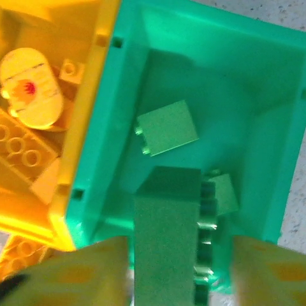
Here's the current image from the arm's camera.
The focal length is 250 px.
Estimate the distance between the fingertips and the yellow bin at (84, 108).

About 9.5 centimetres.

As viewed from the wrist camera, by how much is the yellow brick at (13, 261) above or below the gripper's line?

9.4 centimetres down.

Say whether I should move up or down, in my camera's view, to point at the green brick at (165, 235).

Up.

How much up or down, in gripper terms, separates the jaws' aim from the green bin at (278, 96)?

3.4 centimetres up.

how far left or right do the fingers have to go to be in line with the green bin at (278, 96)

6.6 centimetres to the right.

